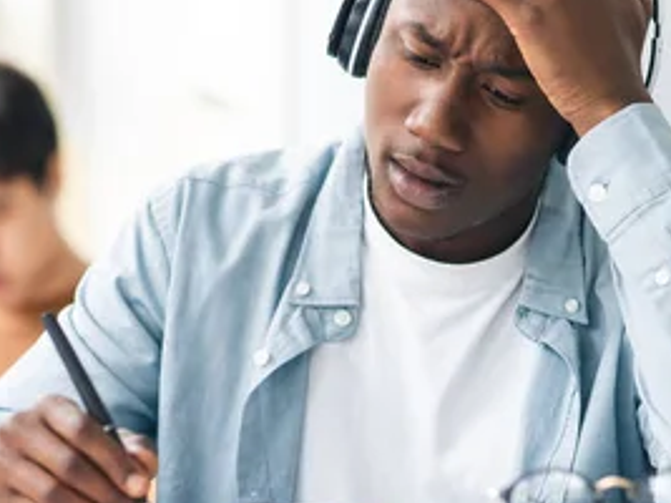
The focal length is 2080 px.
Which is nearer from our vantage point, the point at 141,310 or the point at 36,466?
the point at 36,466

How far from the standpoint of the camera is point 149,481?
57.2 inches

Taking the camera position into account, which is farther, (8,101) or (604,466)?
(8,101)

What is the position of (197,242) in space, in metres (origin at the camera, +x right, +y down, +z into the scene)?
(-0.12, -0.01, 1.81)

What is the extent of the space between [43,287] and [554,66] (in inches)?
79.7

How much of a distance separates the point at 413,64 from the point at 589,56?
0.17m

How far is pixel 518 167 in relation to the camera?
1762 millimetres

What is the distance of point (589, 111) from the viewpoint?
1.62 meters

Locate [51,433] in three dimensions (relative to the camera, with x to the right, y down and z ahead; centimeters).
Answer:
(-20, 13, 144)

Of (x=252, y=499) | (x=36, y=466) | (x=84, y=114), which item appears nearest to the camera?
(x=36, y=466)

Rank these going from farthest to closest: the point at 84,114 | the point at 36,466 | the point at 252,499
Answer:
the point at 84,114
the point at 252,499
the point at 36,466

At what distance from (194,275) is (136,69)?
13.1ft

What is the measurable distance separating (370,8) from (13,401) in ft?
1.56

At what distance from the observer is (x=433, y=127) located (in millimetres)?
1709

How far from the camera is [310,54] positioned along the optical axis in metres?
3.65

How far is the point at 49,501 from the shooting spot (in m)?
1.42

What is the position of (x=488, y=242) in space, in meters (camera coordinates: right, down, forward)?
(0.14, -0.01, 1.83)

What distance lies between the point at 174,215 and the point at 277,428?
226 mm

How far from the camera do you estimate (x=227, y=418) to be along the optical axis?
1743 millimetres

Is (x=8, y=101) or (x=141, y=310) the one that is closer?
(x=141, y=310)

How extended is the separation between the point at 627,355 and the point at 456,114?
10.0 inches

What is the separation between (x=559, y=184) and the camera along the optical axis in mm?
1870

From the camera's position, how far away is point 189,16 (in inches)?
229
